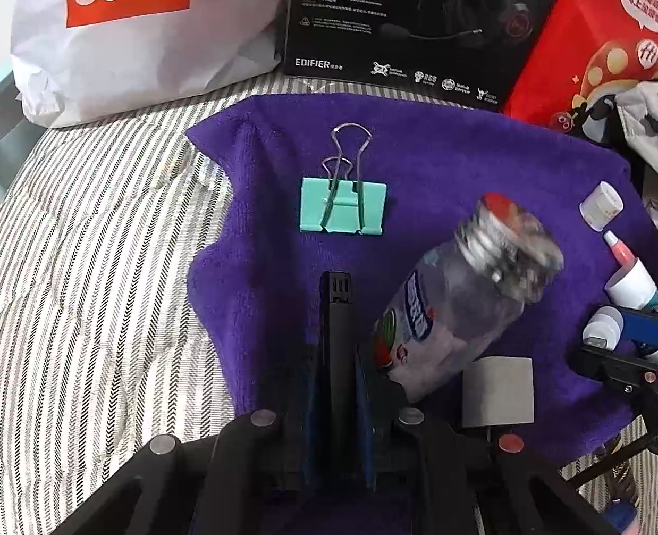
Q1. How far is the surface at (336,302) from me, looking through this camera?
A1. 11.9cm

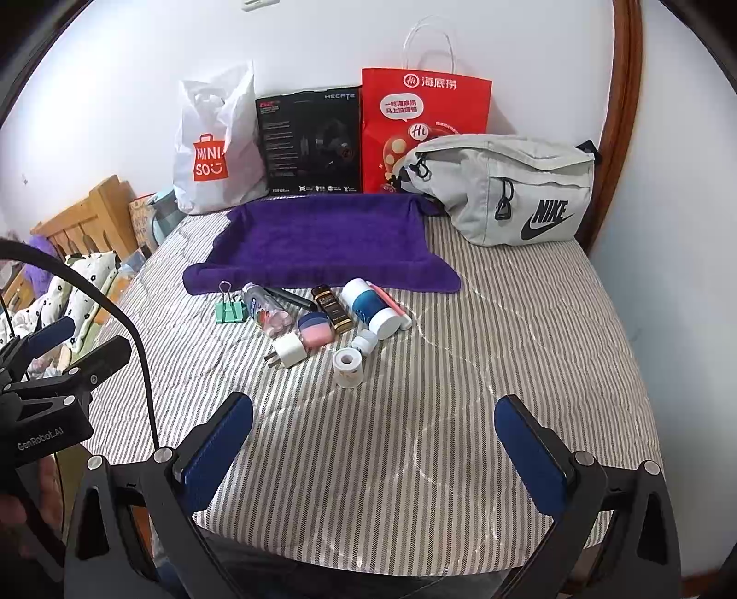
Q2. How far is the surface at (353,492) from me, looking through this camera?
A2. 21.5cm

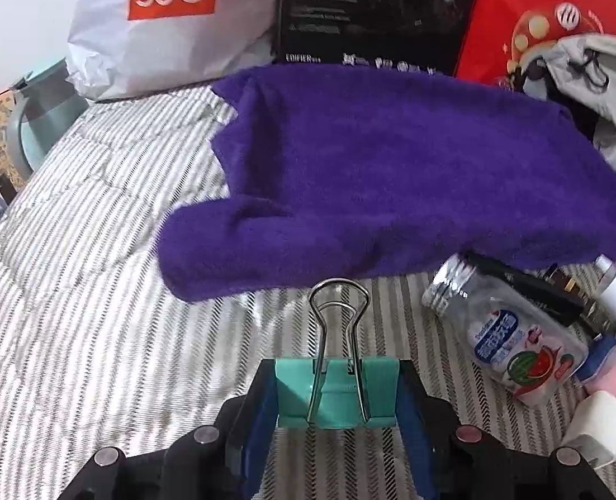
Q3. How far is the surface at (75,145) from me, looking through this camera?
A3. 27.1cm

